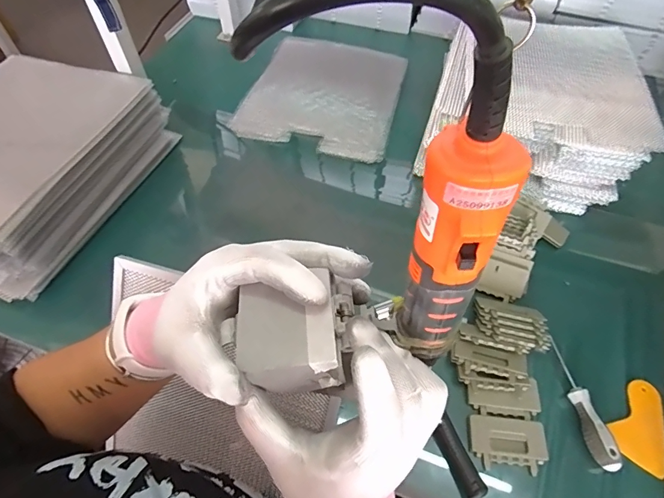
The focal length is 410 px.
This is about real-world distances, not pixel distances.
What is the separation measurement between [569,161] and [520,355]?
0.301m

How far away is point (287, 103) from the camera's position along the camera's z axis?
77.7 centimetres

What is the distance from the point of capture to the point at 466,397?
0.502 meters

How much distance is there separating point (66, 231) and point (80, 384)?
13.00 inches

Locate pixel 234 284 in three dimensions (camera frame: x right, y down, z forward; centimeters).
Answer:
(-5.8, 2.1, 24.2)

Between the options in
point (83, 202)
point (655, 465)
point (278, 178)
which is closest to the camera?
point (655, 465)

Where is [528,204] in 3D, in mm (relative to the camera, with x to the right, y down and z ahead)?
(296, -67, 614)

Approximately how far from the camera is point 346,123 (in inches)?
29.72

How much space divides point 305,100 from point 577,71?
0.468 m

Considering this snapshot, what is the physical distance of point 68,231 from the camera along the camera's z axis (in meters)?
0.575

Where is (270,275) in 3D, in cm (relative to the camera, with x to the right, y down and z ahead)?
(-3.5, 1.5, 22.9)

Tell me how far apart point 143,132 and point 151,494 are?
0.553 meters

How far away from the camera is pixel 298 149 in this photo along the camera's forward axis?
1.383m

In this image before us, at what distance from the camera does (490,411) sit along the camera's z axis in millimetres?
490

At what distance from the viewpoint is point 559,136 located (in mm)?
597

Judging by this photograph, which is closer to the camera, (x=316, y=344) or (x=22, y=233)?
(x=316, y=344)

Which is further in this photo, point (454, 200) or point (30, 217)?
point (30, 217)

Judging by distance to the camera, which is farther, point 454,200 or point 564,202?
point 564,202

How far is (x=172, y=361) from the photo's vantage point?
23.9 centimetres

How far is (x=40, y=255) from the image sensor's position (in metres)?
0.541

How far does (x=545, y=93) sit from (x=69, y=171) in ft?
2.338

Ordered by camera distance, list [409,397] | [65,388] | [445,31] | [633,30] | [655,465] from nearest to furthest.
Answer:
[409,397] → [65,388] → [655,465] → [633,30] → [445,31]

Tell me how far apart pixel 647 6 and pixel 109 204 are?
3.317 ft
